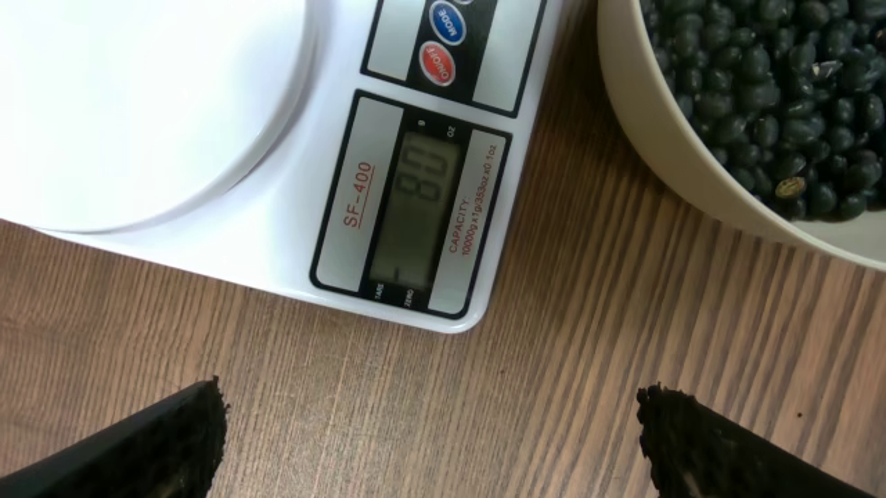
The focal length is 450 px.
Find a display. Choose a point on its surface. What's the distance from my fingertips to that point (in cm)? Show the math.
Where the fingertips would meet: pixel (440, 409), depth ≈ 9.5 cm
Display: pixel (407, 249), depth ≈ 15.4 cm
Forward = object depth − fingertip depth = 15.4 − 9.5 = 5.9 cm
Right of the fingertips ≈ -1.2 cm
Down from the fingertips ≈ -3.4 cm
Total distance = √(forward² + right² + down²) = √(5.9² + (-1.2)² + (-3.4)²) = 6.9 cm
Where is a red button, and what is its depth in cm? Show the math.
Pixel: (435, 57)
Edge pixels: (437, 43), (437, 85)
Apparent size = 85 − 43 = 42 px
Physical size ≈ 1.4 cm
Distance = focal length × physical size ÷ apparent size = 450 × 1.4 ÷ 42 = 15.0 cm
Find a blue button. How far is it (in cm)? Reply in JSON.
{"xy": [447, 21], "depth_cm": 15.1}
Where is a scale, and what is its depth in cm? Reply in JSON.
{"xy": [269, 144], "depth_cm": 14.4}
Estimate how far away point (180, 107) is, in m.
0.136
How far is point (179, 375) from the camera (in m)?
0.174
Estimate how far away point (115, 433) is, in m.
0.069
